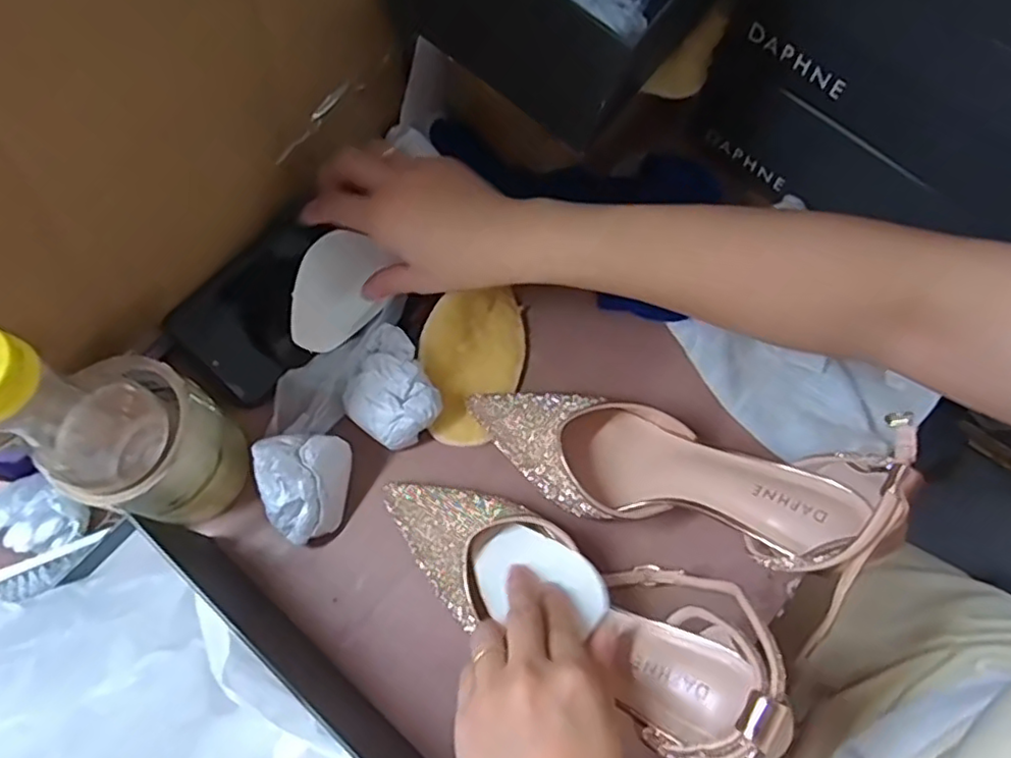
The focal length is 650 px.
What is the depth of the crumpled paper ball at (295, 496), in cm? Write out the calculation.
Opposite edges: (301, 434), (301, 545)
Real span ≈ 6.9 cm
Apparent span = 545 - 434 = 111 px
Distance from the camera = focal length · real span / apparent span = 650 · 6.9 / 111 = 40.4 cm
